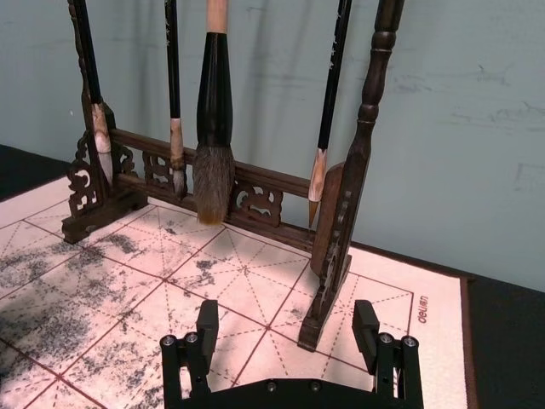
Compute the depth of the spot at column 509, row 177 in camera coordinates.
Roughly 30.0 centimetres.
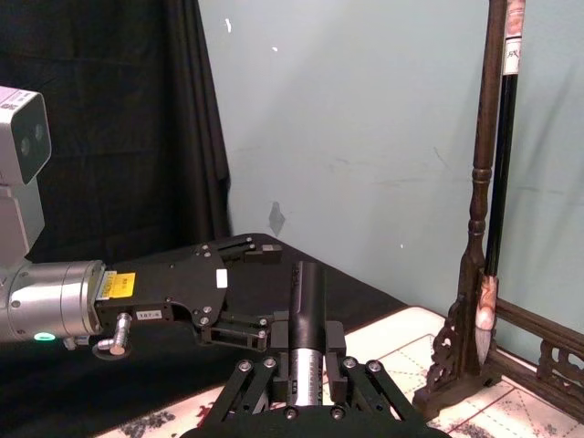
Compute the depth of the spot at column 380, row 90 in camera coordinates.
Roughly 46.4 centimetres.
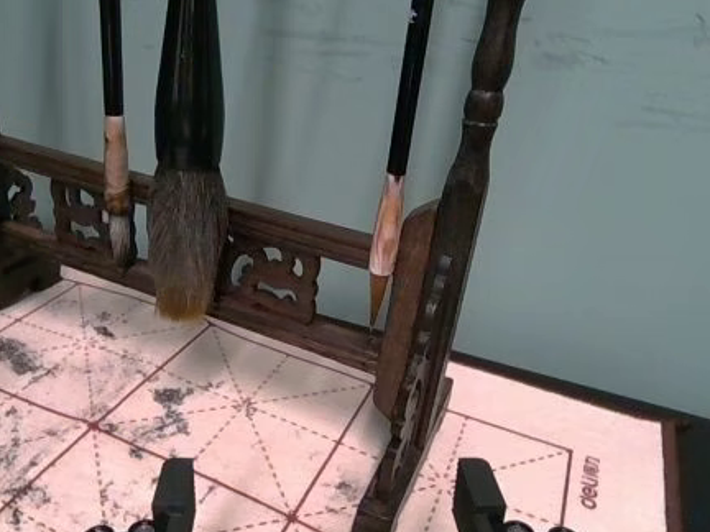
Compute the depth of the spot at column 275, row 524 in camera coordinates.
Roughly 25.0 centimetres.
